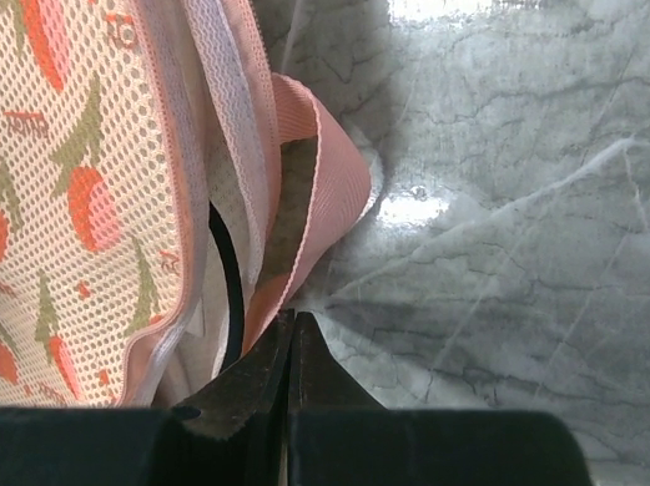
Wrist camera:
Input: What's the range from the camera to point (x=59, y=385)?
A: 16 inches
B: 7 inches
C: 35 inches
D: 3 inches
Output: B
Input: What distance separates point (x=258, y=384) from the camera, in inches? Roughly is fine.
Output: 3 inches
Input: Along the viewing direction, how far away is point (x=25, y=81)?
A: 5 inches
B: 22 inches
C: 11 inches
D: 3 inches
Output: A
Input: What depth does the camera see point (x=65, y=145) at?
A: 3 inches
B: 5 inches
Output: B
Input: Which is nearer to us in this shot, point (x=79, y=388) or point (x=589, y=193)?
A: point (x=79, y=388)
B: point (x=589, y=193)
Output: B
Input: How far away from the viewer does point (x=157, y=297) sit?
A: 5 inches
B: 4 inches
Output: A
